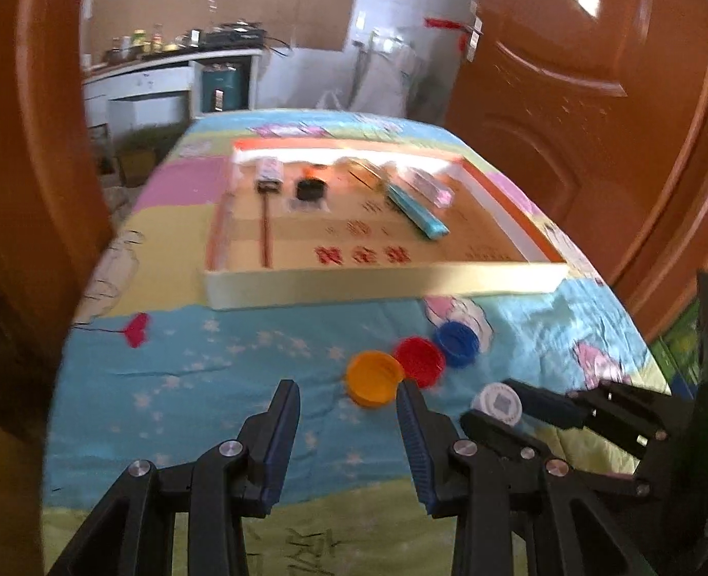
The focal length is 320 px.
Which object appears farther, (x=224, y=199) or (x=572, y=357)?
(x=224, y=199)

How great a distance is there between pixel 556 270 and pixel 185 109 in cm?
195.8

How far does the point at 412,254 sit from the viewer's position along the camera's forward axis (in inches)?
10.09

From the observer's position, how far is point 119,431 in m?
0.117

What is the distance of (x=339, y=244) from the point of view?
24.7 centimetres

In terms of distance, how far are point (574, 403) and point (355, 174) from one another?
12.03 inches

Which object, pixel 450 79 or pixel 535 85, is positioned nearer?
pixel 535 85

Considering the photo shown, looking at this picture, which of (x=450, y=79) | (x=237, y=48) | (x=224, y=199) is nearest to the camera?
(x=224, y=199)

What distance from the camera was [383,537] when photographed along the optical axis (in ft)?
0.364

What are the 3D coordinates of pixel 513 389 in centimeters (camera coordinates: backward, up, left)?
(-16.3, -5.9, -9.5)

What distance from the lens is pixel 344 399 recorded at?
0.162 m

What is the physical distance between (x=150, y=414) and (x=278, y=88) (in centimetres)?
207.2

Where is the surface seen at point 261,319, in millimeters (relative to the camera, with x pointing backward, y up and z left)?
(-188, -19, 57)

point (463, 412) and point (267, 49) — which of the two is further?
point (267, 49)

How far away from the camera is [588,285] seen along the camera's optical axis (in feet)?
0.962

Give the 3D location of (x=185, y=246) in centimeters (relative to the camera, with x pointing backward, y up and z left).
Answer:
(-22.1, 3.4, 13.2)

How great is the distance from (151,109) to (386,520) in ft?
7.053

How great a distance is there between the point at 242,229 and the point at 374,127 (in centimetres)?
40.7

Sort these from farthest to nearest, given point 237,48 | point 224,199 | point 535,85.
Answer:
point 237,48 > point 535,85 > point 224,199

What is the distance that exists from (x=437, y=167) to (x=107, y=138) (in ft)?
6.097

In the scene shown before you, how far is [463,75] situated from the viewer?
874mm

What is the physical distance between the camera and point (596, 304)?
0.893ft

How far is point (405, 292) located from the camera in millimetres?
217
